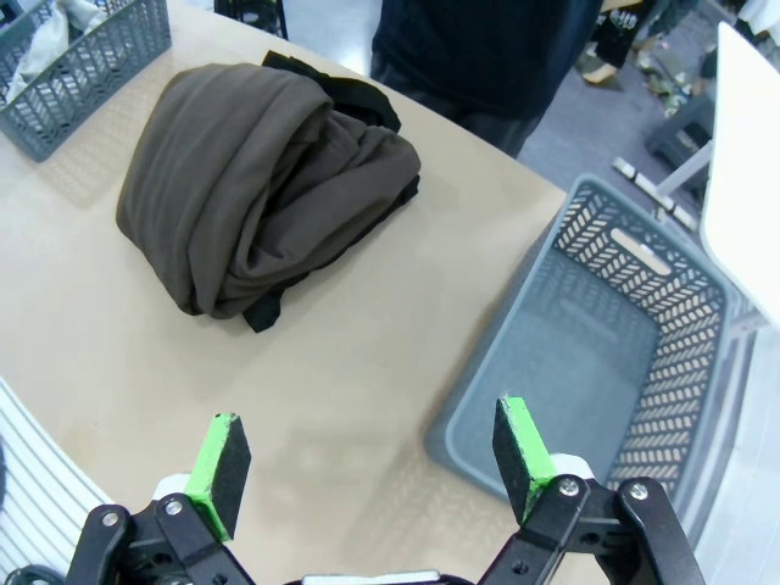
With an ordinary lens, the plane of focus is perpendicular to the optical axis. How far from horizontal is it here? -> 22 deg
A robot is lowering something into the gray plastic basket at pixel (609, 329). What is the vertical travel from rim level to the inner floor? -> 0.123 meters
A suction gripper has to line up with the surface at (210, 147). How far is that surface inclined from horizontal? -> 26 deg
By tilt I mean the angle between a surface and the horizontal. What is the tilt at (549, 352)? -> 1 deg
